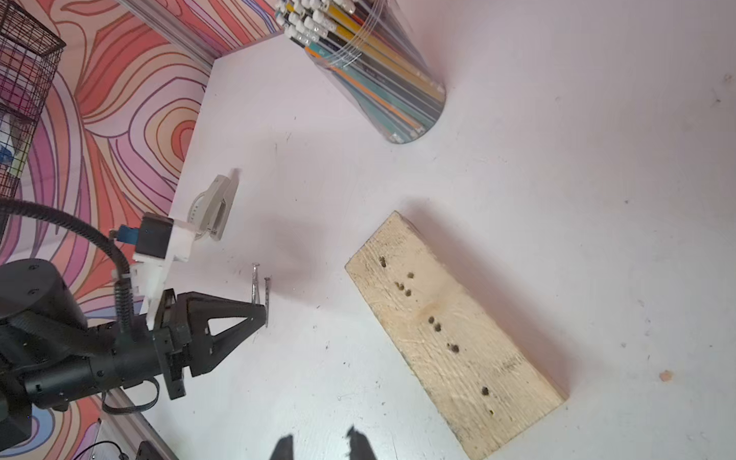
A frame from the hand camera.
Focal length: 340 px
lens-to-spot at pixel 312,206 distance - 18.9 in
the spot at pixel 507,312 or the spot at pixel 61,244 in front - the spot at pixel 507,312
the spot at pixel 691,271 camera depth - 10.5 in
distance from camera to the spot at pixel 577,346 - 11.1 in
the spot at pixel 333,123 depth - 19.9 in
depth of the spot at pixel 341,126 - 19.5 in
